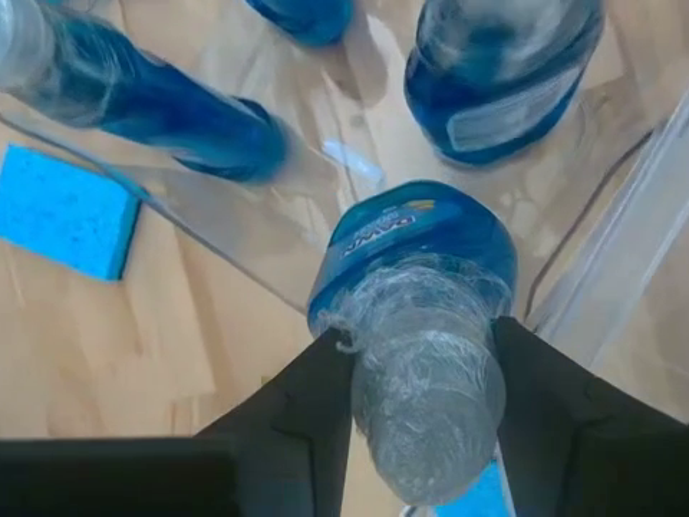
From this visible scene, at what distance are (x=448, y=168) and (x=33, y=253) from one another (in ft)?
0.959

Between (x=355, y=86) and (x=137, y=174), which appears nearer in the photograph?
(x=355, y=86)

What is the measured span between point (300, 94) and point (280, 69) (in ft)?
0.067

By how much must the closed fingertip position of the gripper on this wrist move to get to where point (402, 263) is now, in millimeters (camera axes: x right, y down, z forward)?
(-3, -18, 1)

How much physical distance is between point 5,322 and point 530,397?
0.388 meters

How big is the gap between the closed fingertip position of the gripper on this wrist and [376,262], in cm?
2.1

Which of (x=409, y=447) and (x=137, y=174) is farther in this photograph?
(x=137, y=174)

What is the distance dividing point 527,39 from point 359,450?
0.755 feet

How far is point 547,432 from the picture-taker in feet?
0.222

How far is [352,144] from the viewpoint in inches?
10.59

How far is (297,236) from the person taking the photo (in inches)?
11.01

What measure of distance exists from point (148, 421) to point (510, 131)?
282 mm

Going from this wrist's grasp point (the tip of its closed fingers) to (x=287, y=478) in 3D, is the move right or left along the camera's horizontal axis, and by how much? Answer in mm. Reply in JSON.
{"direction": "left", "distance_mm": 23}

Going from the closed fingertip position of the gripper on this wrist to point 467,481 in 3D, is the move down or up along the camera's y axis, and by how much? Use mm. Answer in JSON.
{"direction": "down", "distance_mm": 21}

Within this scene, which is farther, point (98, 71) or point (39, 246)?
point (39, 246)

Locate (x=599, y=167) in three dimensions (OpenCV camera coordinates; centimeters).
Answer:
(13.1, -4.7, 23.1)

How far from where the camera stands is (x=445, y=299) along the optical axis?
9.8 centimetres

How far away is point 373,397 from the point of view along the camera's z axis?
0.085m

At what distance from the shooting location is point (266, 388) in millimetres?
72

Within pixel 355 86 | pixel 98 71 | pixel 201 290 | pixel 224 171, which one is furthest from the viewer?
pixel 201 290

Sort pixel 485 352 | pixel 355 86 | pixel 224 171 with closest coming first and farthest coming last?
pixel 485 352 → pixel 224 171 → pixel 355 86

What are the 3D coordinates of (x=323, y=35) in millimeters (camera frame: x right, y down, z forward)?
(-11, -123, 258)

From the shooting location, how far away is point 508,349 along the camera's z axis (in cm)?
8.7

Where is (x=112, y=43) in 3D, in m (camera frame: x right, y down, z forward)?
(-0.080, -0.075, 0.167)

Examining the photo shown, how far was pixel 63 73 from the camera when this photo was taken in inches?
6.14

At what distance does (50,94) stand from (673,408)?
298 millimetres

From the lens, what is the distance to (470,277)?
0.109 meters
